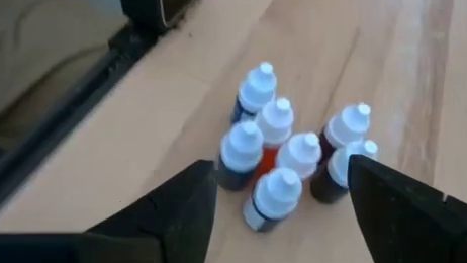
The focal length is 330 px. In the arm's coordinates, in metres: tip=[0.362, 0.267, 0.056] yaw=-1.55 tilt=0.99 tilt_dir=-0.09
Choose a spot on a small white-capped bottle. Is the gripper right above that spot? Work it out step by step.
Small white-capped bottle: pixel (346, 128)
Going straight down, the gripper lands at: (270, 191)
Offset right in the image ≈ 0.036 m
Offset up in the image ≈ 0.031 m
Image right, in the arm's axes = (cos(yaw), sin(yaw)) = (cos(-1.55), sin(-1.55)) = (0.021, -1.000)
Image up, in the arm's axes = (-sin(yaw), cos(yaw)) = (1.000, 0.021)
Move = offset right · image right + offset up · image up = 0.036 · (0.021, -1.000) + 0.031 · (1.000, 0.021) = (0.032, -0.035) m
Goal = tip + move = (0.362, 0.267) + (0.032, -0.035) = (0.394, 0.232) m
Length of the move = √(0.032² + (-0.035)²) = 0.047 m
Lined up (within 0.02 m)? 0.047 ≥ 0.02, so no
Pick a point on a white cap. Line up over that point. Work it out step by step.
White cap: pixel (298, 153)
Going straight down, the gripper lands at: (270, 191)
Offset right in the image ≈ 0.012 m
Offset up in the image ≈ 0.016 m
Image right, in the arm's axes = (cos(yaw), sin(yaw)) = (cos(-1.55), sin(-1.55)) = (0.021, -1.000)
Image up, in the arm's axes = (-sin(yaw), cos(yaw)) = (1.000, 0.021)
Move = offset right · image right + offset up · image up = 0.012 · (0.021, -1.000) + 0.016 · (1.000, 0.021) = (0.016, -0.012) m
Goal = tip + move = (0.362, 0.267) + (0.016, -0.012) = (0.378, 0.255) m
Length of the move = √(0.016² + (-0.012)²) = 0.02000 m
Lined up before the move (within 0.02 m)? 0.02000 ≥ 0.02, so no
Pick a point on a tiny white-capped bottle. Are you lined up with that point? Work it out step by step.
Tiny white-capped bottle: pixel (328, 186)
Going straight down, the gripper lands at: (270, 191)
Offset right in the image ≈ 0.033 m
Offset up in the image ≈ 0.013 m
Image right, in the arm's axes = (cos(yaw), sin(yaw)) = (cos(-1.55), sin(-1.55)) = (0.021, -1.000)
Image up, in the arm's axes = (-sin(yaw), cos(yaw)) = (1.000, 0.021)
Move = offset right · image right + offset up · image up = 0.033 · (0.021, -1.000) + 0.013 · (1.000, 0.021) = (0.014, -0.033) m
Goal = tip + move = (0.362, 0.267) + (0.014, -0.033) = (0.376, 0.234) m
Length of the move = √(0.014² + (-0.033)²) = 0.036 m
Lined up (within 0.02 m)? 0.036 ≥ 0.02, so no
